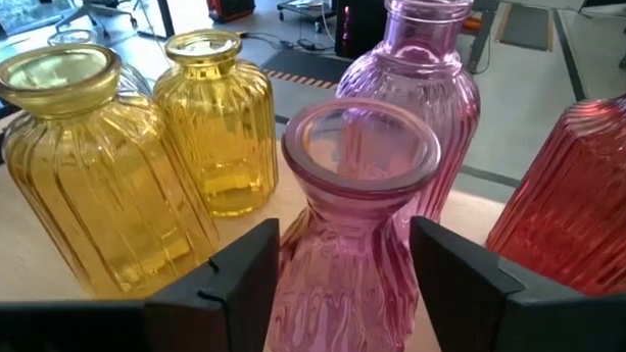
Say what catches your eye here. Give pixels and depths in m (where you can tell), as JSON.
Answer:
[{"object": "pink vase", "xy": [351, 236]}, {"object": "red vase", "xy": [579, 196], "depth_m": 0.127}]

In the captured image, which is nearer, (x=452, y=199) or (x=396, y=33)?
(x=396, y=33)

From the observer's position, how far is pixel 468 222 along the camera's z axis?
204 millimetres

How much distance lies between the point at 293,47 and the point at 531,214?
296.3cm

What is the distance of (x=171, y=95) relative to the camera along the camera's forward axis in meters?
0.159

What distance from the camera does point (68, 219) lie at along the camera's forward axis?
0.117m

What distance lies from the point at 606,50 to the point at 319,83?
2674 mm

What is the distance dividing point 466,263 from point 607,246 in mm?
97

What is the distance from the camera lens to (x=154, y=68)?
251.6cm

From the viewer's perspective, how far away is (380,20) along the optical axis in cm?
248.6

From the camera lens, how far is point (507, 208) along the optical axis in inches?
6.71

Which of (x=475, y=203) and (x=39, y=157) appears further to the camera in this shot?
(x=475, y=203)

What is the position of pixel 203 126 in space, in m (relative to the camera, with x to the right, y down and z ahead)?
(-0.053, -0.024, 0.162)

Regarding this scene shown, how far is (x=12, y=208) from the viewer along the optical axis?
0.673 feet

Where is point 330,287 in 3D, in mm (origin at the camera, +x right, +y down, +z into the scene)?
(5, 32, 96)

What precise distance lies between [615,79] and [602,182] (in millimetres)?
3388

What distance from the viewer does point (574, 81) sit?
250.6cm

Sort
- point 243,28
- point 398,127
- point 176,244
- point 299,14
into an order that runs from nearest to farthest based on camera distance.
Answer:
point 398,127 → point 176,244 → point 243,28 → point 299,14
